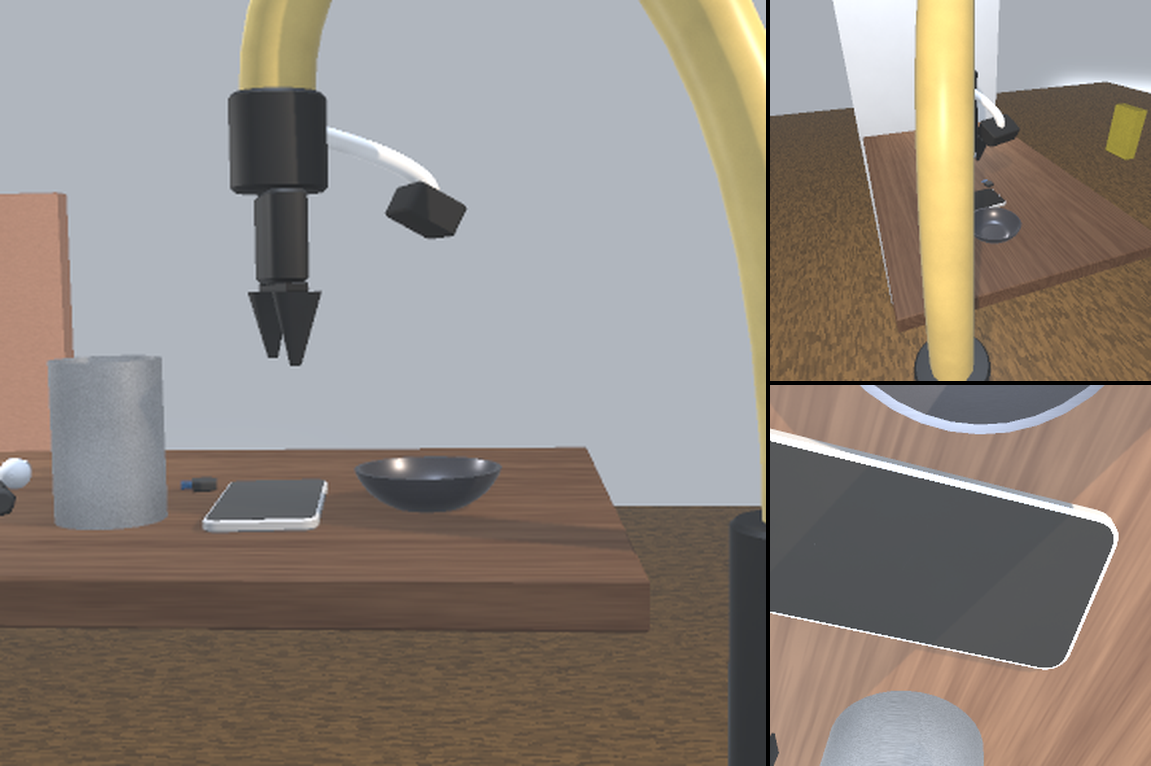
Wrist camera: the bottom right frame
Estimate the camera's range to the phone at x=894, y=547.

Approximately 213 mm

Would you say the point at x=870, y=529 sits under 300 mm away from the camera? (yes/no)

Yes

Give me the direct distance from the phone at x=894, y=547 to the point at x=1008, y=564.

Approximately 45 mm

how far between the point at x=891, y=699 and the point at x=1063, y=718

Approximately 83 mm

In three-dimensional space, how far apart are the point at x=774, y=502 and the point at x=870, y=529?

Approximately 36 mm

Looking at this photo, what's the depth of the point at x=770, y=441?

Approximately 194 mm

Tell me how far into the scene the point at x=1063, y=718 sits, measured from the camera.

Approximately 267 mm

